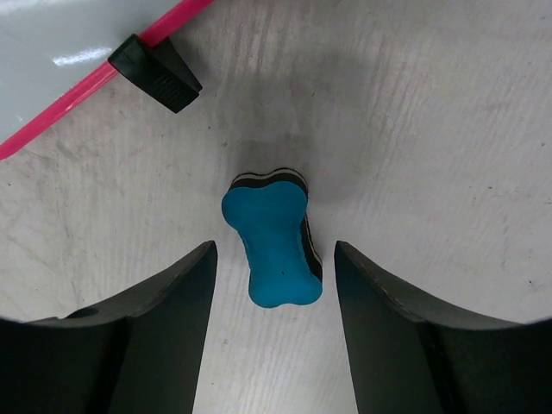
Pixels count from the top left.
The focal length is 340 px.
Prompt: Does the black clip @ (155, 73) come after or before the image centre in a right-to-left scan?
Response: After.

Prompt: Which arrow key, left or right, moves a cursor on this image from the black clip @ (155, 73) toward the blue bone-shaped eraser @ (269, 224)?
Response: Right.

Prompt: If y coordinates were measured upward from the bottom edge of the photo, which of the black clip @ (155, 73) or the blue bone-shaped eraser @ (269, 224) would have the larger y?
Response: The black clip.

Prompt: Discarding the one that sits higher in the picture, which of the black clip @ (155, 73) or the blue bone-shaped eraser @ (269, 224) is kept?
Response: The blue bone-shaped eraser.

